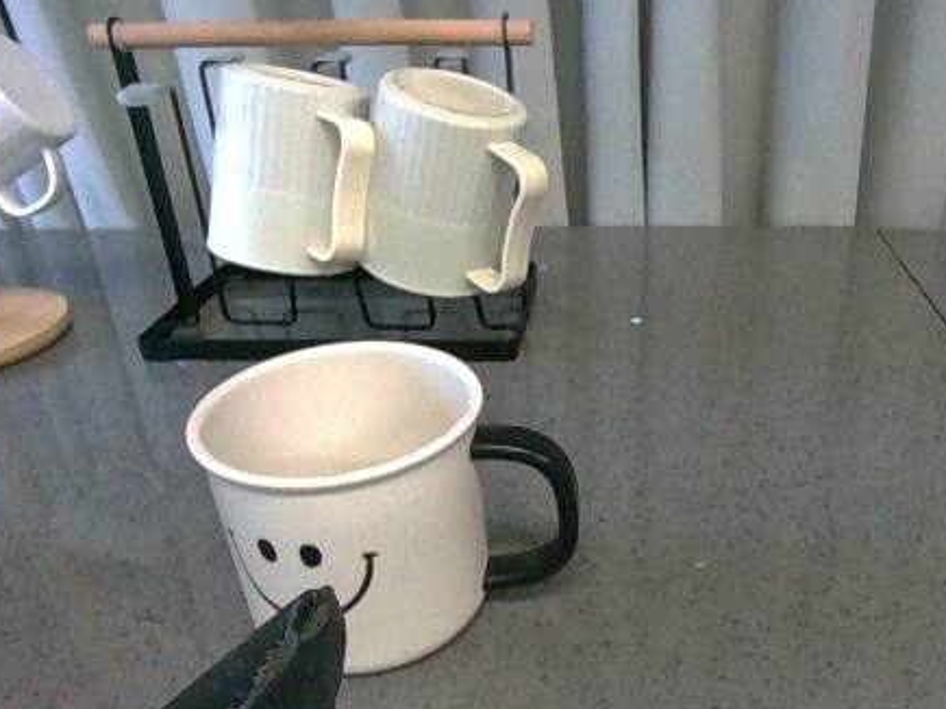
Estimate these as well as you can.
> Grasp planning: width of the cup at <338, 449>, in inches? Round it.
approximately 4 in
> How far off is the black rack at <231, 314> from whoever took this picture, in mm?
approximately 579 mm
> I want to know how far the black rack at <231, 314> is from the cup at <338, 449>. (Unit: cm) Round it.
approximately 28 cm
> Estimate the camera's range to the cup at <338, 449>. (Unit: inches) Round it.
approximately 14 in
